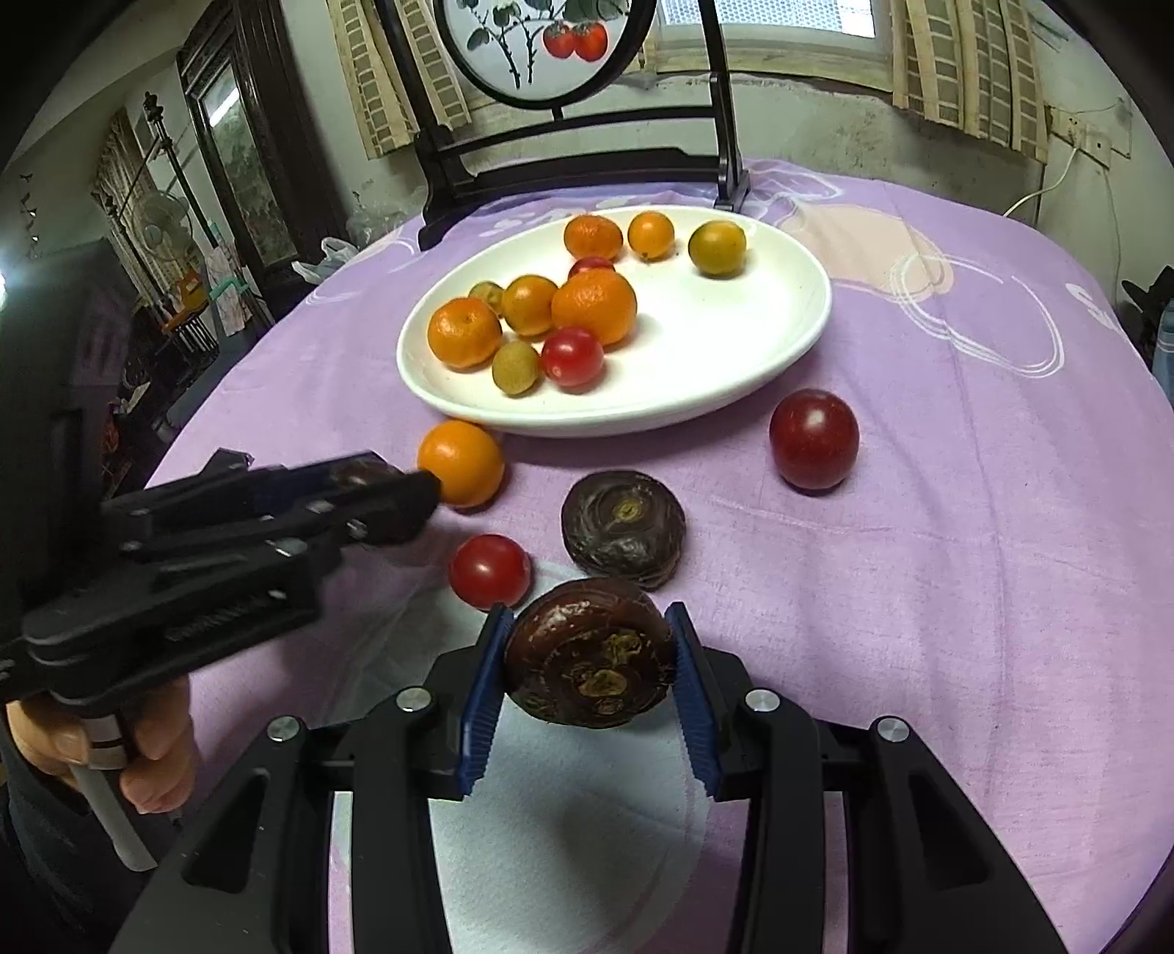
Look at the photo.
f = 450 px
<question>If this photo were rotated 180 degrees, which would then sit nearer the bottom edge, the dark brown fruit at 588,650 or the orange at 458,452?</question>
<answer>the orange</answer>
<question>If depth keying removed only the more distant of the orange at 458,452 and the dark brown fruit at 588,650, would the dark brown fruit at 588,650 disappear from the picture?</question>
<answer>no</answer>
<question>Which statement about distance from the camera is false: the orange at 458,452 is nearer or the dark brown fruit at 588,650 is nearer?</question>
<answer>the orange is nearer</answer>
